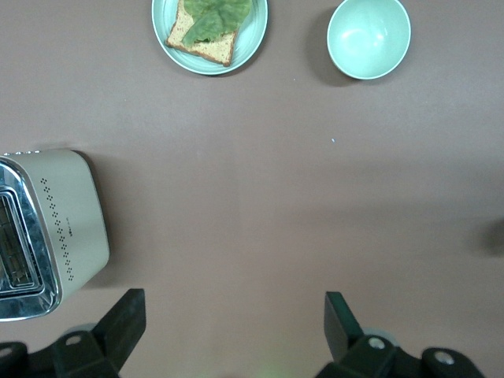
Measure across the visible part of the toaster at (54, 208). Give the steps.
Actual size ≈ 26.5 cm
Opposite edges: (54, 150), (54, 309)
Size in pixels = 309 - 150 = 159 px
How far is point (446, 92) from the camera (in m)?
0.558
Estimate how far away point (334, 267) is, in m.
0.624
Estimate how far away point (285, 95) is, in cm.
56.2
